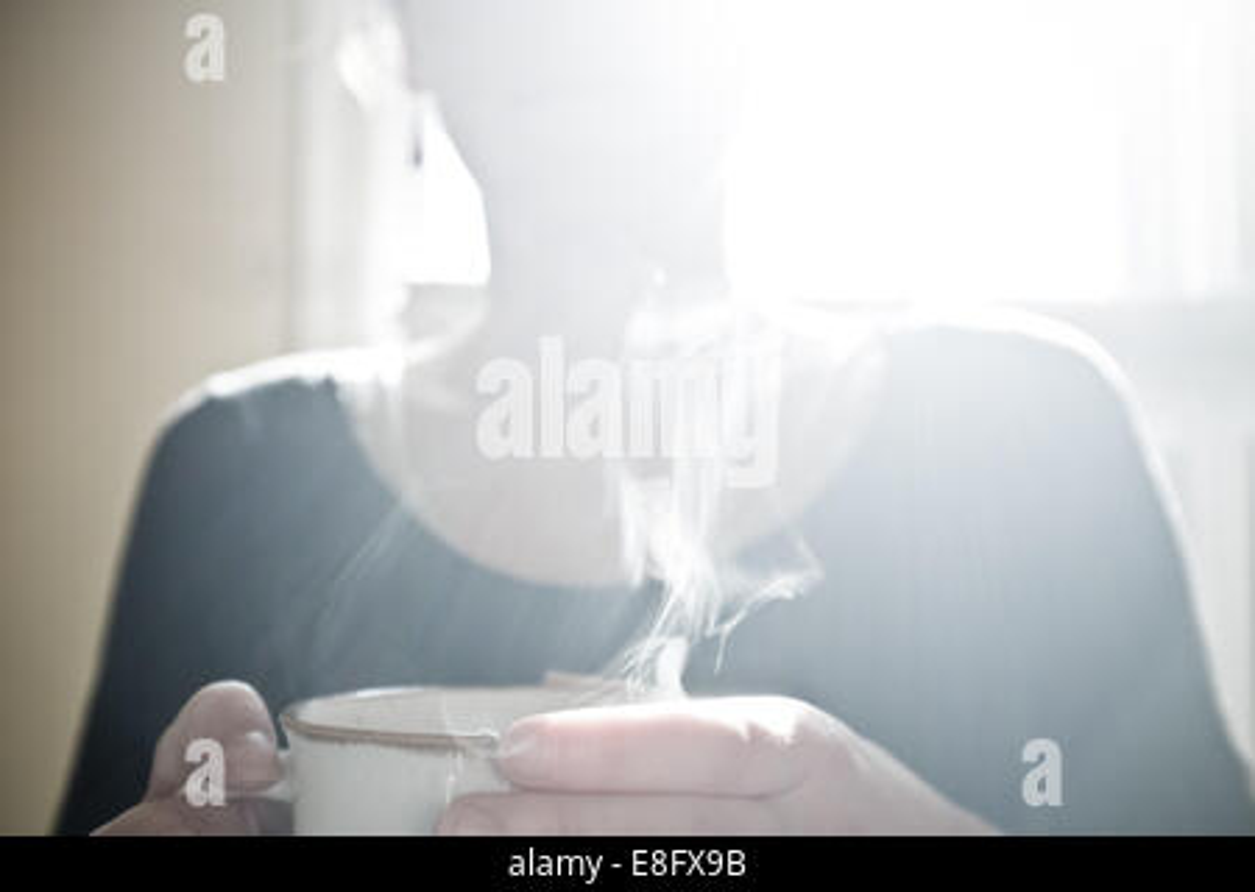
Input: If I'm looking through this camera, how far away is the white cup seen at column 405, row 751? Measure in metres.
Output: It's roughly 0.451m from the lens.
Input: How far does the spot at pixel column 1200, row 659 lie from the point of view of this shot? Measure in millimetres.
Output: The spot at pixel column 1200, row 659 sits about 676mm away.
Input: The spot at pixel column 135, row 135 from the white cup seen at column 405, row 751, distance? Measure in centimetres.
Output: I get 31.3cm.
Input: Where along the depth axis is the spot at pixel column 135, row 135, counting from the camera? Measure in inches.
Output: 26.2in, roughly.
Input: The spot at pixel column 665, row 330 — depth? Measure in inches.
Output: It's about 26.0in away.
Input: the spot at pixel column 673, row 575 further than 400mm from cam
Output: Yes
